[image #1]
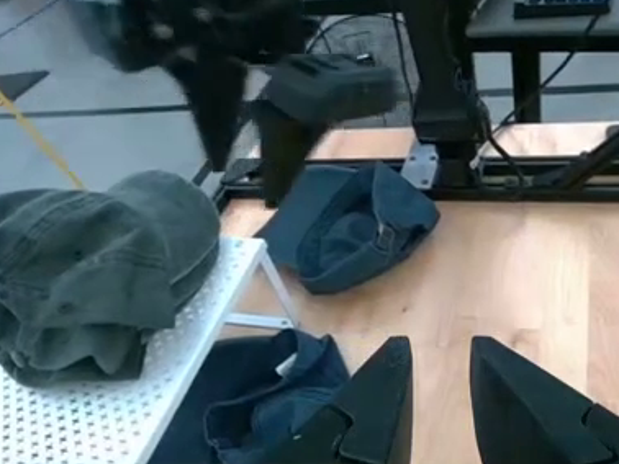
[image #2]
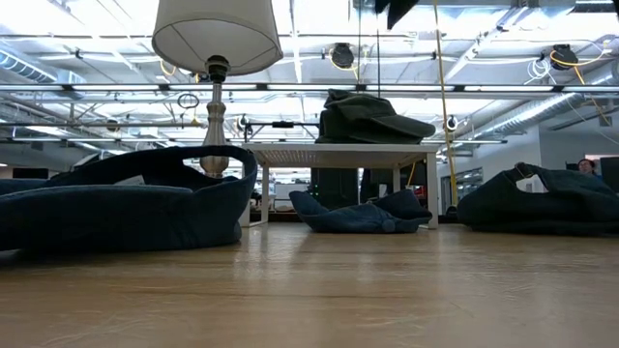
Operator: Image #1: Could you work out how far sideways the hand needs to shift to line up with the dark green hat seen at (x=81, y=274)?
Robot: left 247 mm
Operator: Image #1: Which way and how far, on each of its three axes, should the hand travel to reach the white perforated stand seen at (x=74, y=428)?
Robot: left 260 mm / down 213 mm / forward 251 mm
